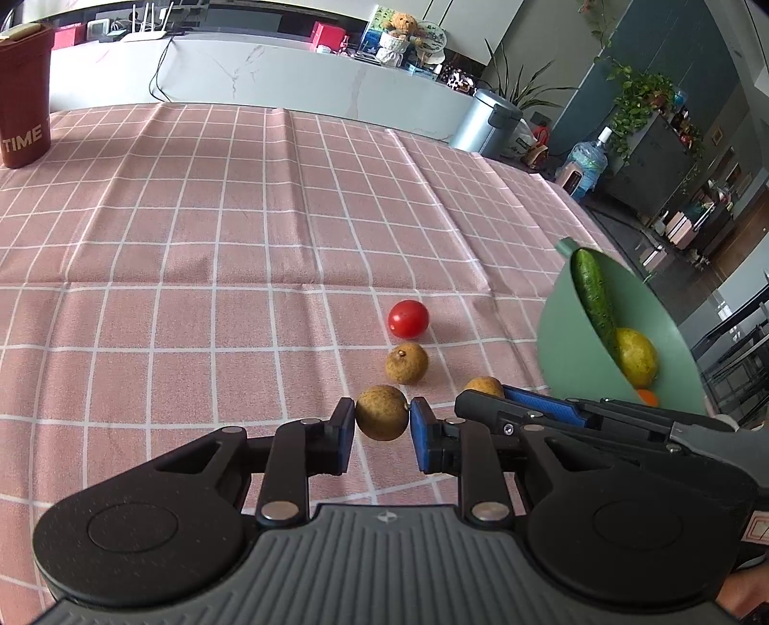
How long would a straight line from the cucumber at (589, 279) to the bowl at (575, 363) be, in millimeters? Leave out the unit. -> 88
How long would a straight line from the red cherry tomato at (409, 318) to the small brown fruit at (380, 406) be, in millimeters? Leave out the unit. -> 109
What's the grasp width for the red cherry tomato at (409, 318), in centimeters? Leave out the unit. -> 3
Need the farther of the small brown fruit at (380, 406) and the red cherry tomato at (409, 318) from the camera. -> red cherry tomato
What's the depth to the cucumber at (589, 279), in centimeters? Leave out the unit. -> 27
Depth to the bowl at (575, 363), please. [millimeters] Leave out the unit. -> 229
